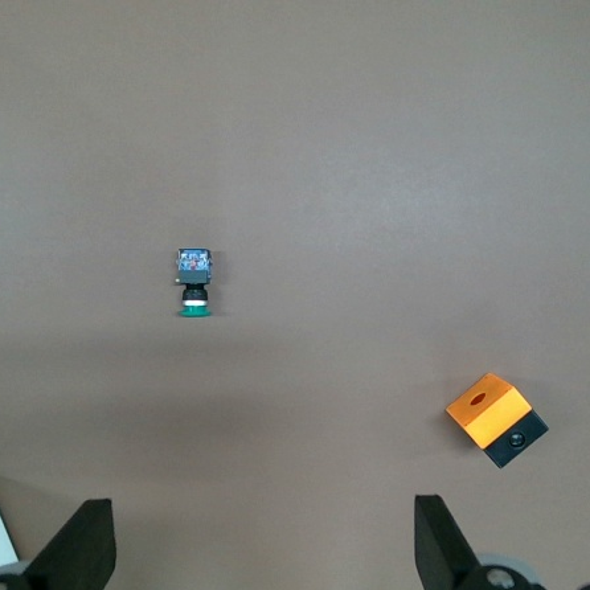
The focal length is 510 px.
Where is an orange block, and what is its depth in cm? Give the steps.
Pixel: (490, 406)
Opposite edges: (464, 430), (513, 387)
Span in the image = √((513 − 464)² + (430 − 387)²) = 65 px
Physical span ≈ 7.1 cm
Depth = focal length × physical span / span in the image = 510 × 7.1 / 65 = 55.7 cm
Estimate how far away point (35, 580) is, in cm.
11.2
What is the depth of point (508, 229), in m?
0.61
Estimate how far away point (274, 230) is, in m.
0.61
